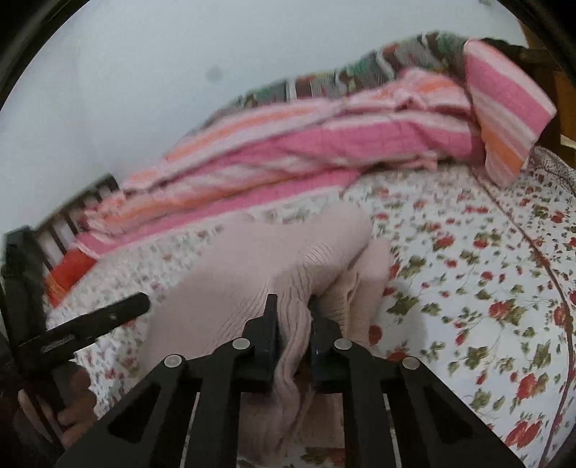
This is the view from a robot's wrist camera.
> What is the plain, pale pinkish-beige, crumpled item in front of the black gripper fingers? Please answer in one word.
Cloth
> Which is further into the scene, point (374, 308) or point (127, 115)?
point (127, 115)
> What's the depth of the sheet at pixel (467, 274) in this frame in cm? Number only.
15
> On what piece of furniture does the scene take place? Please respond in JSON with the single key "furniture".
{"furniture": "bed"}
> How far is the sheet at pixel (467, 274) from point (195, 367) in cm? Number only.
21
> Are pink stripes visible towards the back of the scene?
Yes, they are.
> Please tell me the depth of point (195, 367) as seen from the camera. Report lengths in cm. Number only.
7
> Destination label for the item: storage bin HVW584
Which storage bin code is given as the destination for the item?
HVW584
